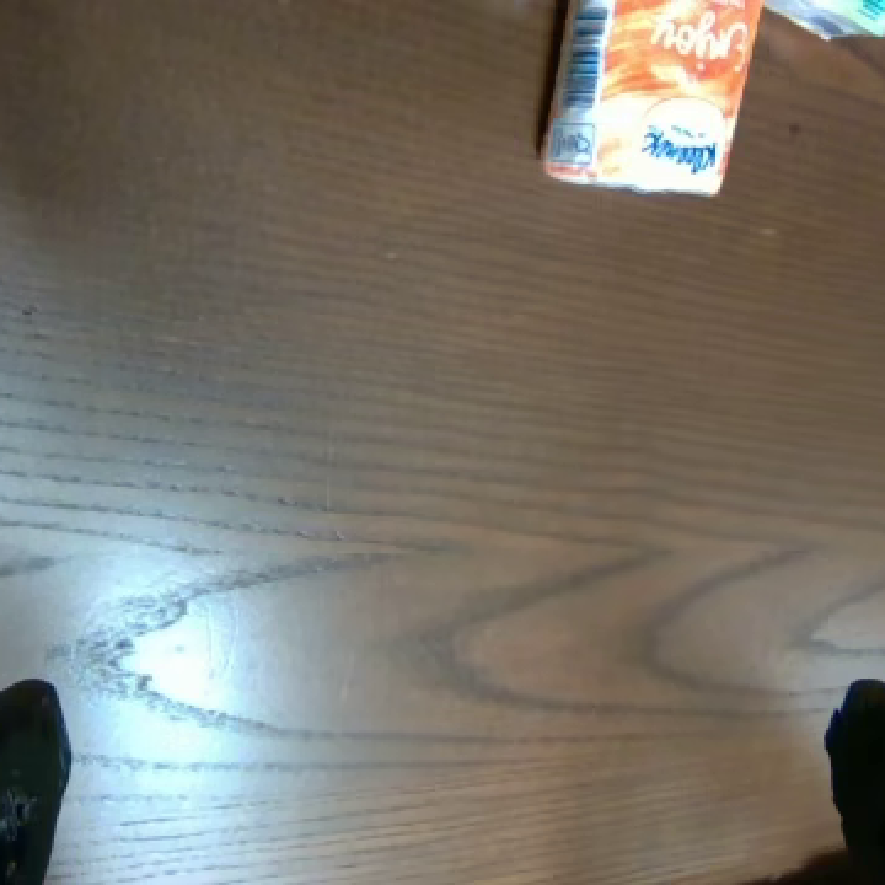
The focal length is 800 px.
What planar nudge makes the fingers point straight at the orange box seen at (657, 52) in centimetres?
6.1 centimeters right; 7.3 centimeters up
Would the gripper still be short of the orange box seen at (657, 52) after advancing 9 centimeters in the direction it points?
yes
